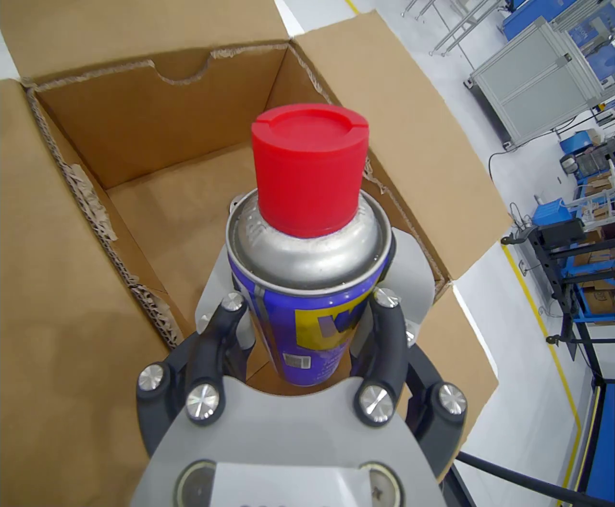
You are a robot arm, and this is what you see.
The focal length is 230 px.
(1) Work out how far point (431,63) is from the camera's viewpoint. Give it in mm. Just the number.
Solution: 2163
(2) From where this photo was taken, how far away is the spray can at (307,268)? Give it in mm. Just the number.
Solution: 74
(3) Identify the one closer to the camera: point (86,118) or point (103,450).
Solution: point (103,450)
